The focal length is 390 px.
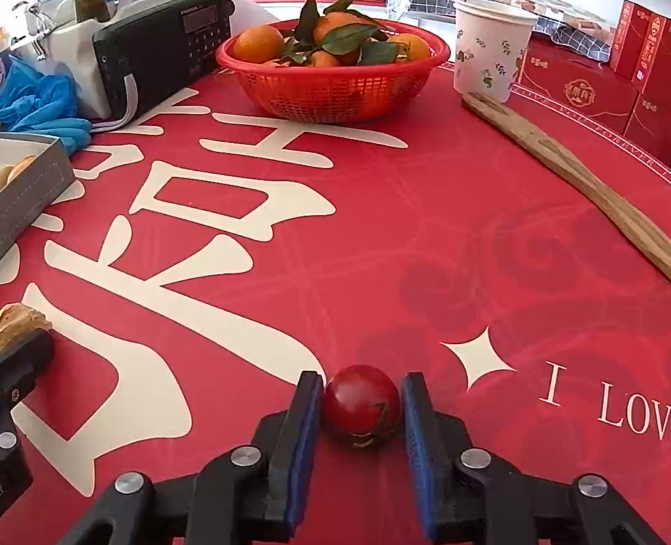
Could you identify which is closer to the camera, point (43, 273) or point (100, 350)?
point (100, 350)

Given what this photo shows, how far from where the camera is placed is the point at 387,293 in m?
0.158

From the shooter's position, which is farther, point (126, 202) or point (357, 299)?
point (126, 202)

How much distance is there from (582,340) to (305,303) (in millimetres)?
120

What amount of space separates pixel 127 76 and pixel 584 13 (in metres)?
1.675

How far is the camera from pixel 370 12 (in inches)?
51.94

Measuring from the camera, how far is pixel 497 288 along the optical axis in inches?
6.25

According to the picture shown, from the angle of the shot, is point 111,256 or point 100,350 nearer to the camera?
point 100,350

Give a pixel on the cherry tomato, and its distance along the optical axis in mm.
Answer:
(362, 407), 107 mm

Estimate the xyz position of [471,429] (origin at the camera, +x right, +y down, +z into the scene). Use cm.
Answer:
(4.6, 5.4, 11.8)

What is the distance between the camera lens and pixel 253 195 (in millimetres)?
204

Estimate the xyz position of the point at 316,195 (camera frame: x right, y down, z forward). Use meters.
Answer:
(-0.010, -0.041, 0.202)

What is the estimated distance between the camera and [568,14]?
39.18 inches

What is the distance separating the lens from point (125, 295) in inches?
6.32

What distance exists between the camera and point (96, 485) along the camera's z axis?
0.104 m

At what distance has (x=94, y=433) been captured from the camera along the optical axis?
4.62 inches

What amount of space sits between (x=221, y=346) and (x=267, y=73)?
15.7 cm

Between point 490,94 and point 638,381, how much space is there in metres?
0.256
